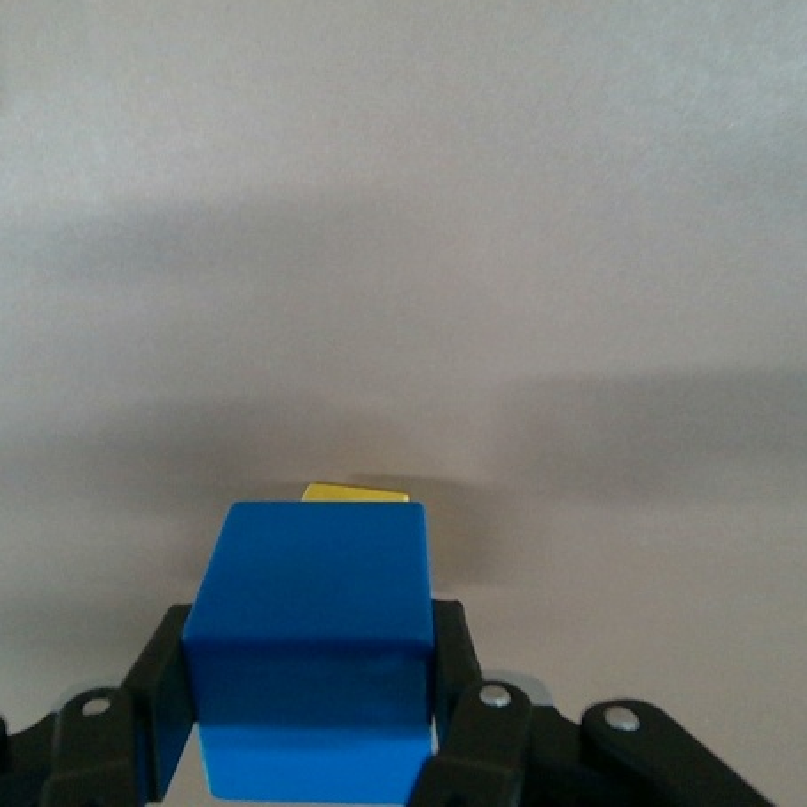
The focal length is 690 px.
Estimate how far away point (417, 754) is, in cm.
13.8
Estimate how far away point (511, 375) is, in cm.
30.4
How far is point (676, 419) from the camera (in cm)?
29.8
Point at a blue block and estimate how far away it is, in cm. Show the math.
Position in the image: (309, 628)
Edges: (185, 652), (431, 652)
Apparent size = 431 - 185 = 246 px
Physical size ≈ 4.8 cm
Depth = focal length × physical size / apparent size = 690 × 4.8 / 246 = 13.5 cm
